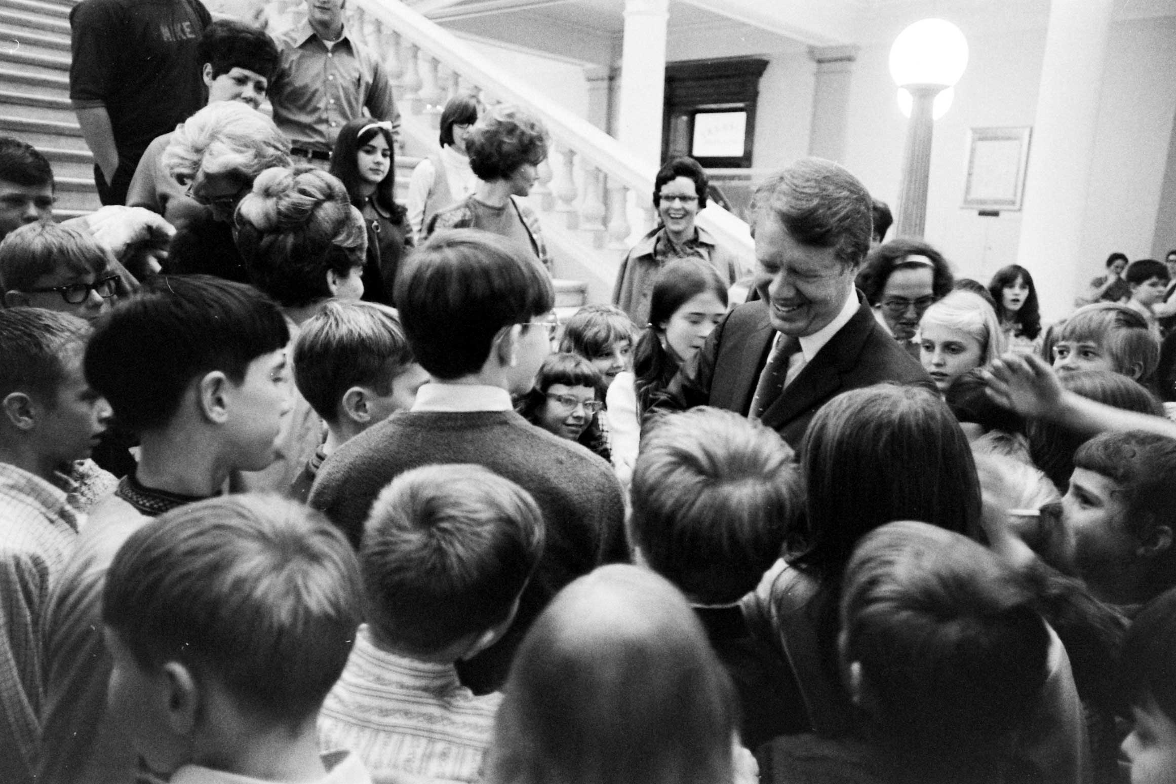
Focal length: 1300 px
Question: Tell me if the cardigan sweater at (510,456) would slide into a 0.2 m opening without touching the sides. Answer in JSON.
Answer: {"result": false}

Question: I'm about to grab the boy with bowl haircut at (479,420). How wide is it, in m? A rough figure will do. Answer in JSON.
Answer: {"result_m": 0.4}

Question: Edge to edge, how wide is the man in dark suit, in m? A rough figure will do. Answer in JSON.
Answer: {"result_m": 0.4}

